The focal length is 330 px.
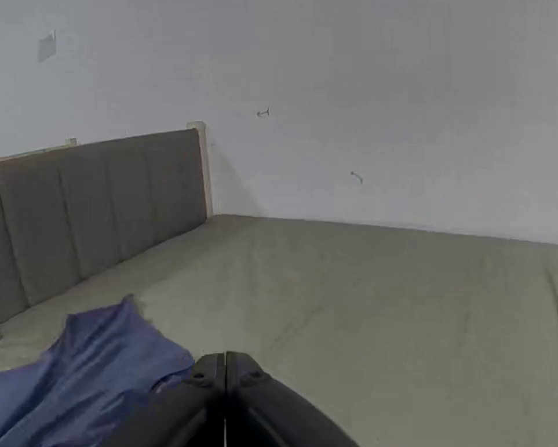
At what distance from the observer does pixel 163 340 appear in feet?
1.730

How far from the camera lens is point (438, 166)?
3.205ft

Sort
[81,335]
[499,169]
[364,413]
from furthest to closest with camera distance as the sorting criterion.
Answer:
[499,169] > [81,335] > [364,413]

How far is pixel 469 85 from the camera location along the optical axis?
0.863 metres

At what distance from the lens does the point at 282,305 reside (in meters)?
0.647

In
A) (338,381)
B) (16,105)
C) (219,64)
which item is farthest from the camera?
(16,105)

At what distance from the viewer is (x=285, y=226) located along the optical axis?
3.684ft

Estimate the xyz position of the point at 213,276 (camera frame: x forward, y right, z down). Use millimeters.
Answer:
(774, -156, 127)

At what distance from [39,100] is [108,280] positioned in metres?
1.657

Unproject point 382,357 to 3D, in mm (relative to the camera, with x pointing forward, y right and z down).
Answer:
(487, 171, 210)

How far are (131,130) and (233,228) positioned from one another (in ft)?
2.434

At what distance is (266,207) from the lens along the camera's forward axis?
1253 millimetres

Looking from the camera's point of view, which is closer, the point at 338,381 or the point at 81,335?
the point at 338,381

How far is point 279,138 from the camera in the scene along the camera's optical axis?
1151mm

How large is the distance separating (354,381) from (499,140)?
2.854 feet

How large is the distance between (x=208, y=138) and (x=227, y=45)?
373 millimetres

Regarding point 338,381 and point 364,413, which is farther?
point 338,381

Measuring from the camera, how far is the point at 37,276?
24.47 inches

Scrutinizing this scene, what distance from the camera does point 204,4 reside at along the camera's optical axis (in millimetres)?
1074

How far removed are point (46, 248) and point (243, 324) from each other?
50.1cm

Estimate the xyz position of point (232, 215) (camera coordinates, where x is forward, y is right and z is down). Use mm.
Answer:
(1285, -181, -30)

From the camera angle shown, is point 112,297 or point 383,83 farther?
point 383,83

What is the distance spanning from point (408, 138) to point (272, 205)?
1.792 feet
